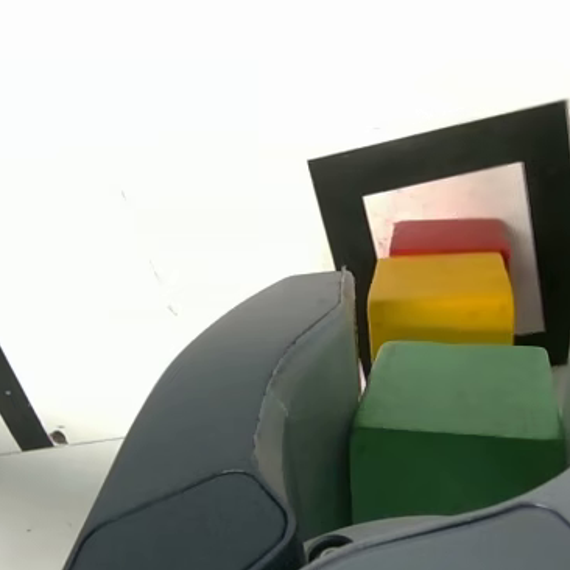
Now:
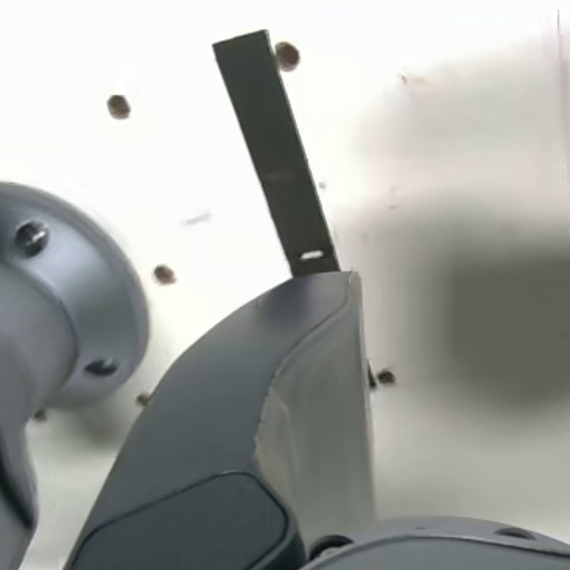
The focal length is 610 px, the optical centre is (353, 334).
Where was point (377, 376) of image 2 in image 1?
[51, 436]
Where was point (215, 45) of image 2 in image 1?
out of view
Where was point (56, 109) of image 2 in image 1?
out of view
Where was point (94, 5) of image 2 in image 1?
out of view
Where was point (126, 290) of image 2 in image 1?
out of view
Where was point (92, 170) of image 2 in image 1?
out of view
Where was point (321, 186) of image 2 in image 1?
out of view
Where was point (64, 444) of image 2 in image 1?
out of view
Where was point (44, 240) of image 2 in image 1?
out of view
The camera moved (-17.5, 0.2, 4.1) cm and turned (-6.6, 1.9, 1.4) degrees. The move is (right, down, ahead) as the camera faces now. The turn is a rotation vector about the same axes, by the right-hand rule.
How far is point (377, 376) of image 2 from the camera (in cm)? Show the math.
Same point in image 1: (51, 436)
Lens distortion: small
Corrected for the turn = (51, 436) rotated by (6.6, -1.9, -1.4) degrees = (31, 374)
Parallax in x = 31 - 377 = -346 px
Pixels from centre = 31 - 353 = -322 px
Depth = (focal length * move right - pixels from centre * move ahead) / parallax = (610 * (-17.5) - (-322) * 4.1) / (-346) = (-10675 - (-1320.2)) / (-346) = -9354.8 / (-346) = 27.0 cm
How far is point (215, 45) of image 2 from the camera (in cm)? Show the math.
Same point in image 1: out of view, so can't triangulate
Estimated depth ~ 20.3 cm
